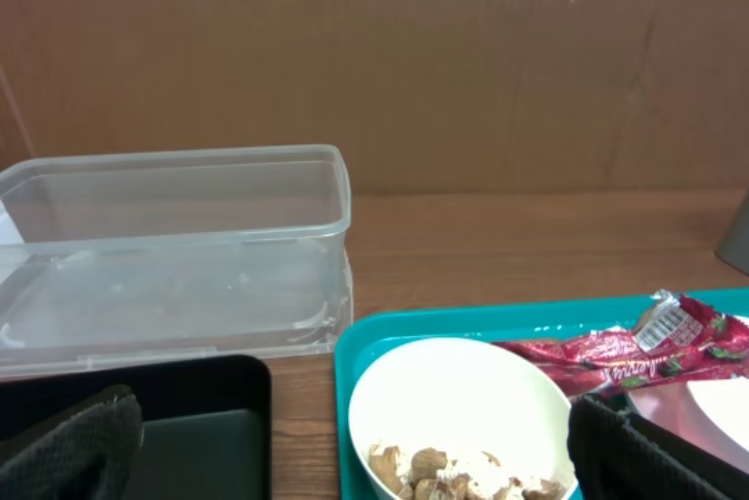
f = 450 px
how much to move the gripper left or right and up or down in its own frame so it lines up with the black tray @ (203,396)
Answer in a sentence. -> To line the gripper up with the black tray @ (203,396) in its own frame, it should move 100 millimetres left and 142 millimetres down.
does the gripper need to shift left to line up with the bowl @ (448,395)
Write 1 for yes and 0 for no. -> 0
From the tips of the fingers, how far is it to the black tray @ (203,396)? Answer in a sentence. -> The straight-line distance between the gripper tips and the black tray @ (203,396) is 230 millimetres.
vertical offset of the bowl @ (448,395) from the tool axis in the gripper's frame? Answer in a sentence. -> In the gripper's own frame, the vertical correction needed to align with the bowl @ (448,395) is 131 millimetres down.
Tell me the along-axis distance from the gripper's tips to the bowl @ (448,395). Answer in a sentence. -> In the pointing direction, the distance still to close between the jaws and the bowl @ (448,395) is 142 millimetres.
